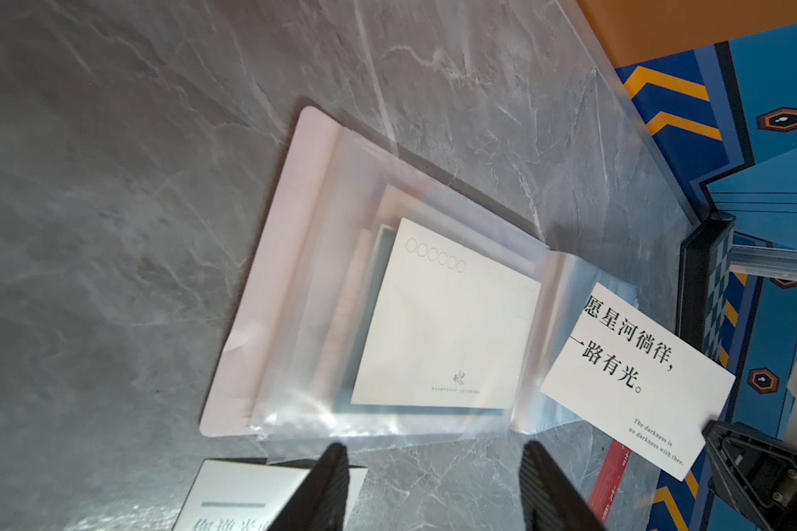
Tell me the distance between the camera and the album. Use millimetres.
160
Width of the white card please. Use millimetres.
93
Longest side of the white card — how long, in millimetres?
133
Checking: how far is the album at (274, 258) from the white card at (636, 373), in millimetres?
278
Where along the depth axis is the white card, counting from the camera, in millimetres?
282
